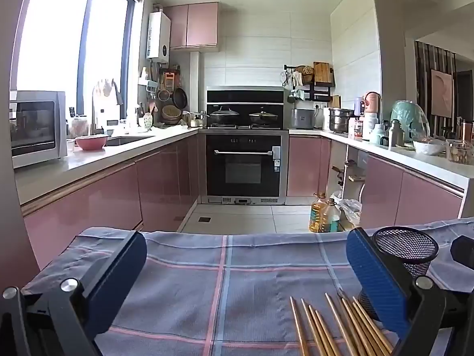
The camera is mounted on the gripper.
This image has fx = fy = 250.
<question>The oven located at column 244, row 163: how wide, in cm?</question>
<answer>approximately 83.5 cm</answer>
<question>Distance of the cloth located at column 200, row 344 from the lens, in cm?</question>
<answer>approximately 21.1 cm</answer>
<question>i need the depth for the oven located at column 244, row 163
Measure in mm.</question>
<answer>approximately 2546 mm</answer>
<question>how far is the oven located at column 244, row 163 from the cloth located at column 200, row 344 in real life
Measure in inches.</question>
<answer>approximately 92.2 in</answer>
